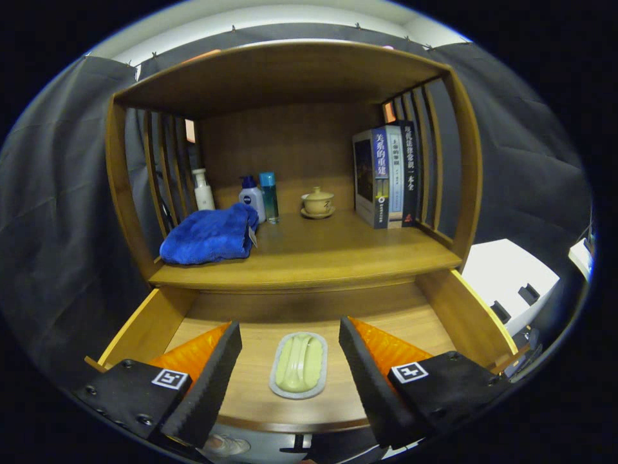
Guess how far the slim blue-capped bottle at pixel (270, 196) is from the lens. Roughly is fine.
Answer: About 53 cm.
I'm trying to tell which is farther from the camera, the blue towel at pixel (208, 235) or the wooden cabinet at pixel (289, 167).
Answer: The wooden cabinet.
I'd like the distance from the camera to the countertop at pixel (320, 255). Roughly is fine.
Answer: About 36 cm.
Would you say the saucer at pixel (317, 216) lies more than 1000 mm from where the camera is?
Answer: No.
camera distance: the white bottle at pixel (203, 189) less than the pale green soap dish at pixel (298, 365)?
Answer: No.
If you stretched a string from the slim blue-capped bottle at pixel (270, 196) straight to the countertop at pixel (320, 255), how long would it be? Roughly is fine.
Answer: About 26 cm.
